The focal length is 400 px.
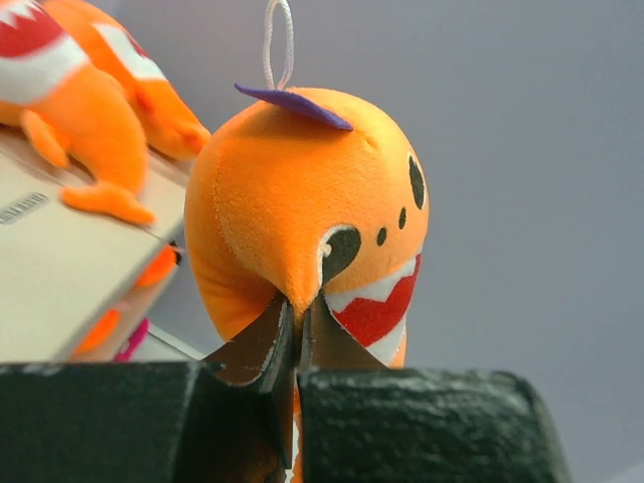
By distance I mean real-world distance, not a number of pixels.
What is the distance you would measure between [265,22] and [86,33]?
23.5 centimetres

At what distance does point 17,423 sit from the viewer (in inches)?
1.21

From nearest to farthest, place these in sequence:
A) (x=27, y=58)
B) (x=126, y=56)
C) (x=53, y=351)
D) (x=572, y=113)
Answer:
(x=53, y=351) → (x=27, y=58) → (x=126, y=56) → (x=572, y=113)

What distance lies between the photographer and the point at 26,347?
0.203m

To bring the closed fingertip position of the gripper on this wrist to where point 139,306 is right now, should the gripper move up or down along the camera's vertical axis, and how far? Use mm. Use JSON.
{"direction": "down", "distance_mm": 61}

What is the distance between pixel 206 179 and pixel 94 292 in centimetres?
16.5

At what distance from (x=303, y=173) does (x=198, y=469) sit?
100 millimetres

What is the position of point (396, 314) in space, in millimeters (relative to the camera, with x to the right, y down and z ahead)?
(32, 29, 167)

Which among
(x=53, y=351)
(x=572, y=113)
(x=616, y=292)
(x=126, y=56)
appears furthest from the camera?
(x=616, y=292)

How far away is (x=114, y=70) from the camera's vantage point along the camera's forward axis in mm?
363

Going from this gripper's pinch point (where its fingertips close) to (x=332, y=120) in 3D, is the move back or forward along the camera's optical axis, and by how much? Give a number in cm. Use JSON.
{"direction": "back", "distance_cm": 2.0}

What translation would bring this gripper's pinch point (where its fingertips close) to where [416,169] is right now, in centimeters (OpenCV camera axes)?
(4.3, -4.7, 0.5)

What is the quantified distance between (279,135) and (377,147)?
0.034 m

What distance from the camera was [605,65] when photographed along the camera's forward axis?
483 millimetres

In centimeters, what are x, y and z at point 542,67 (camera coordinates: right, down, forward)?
(28.0, -22.4, 49.2)

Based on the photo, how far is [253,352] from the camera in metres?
0.083

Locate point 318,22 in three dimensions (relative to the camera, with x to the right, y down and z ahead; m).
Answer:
(-0.002, -0.285, 0.501)

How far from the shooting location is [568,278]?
0.614 meters

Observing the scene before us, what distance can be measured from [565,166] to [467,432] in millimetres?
618

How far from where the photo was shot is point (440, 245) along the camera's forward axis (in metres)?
0.619

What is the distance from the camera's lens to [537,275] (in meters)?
0.619

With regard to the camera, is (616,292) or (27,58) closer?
(27,58)

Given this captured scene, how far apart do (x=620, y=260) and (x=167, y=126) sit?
650mm

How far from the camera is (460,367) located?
0.727 metres

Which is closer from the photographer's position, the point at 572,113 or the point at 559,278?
the point at 572,113

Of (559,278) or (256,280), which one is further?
(559,278)

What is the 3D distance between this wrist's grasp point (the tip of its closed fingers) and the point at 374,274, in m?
0.027
